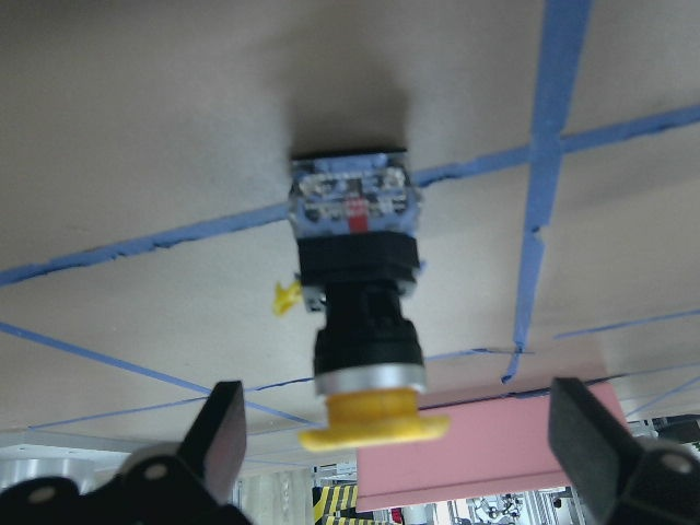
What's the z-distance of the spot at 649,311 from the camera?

around 33.2 centimetres

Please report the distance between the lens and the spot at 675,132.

around 15.4 centimetres

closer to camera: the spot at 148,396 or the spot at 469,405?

the spot at 148,396

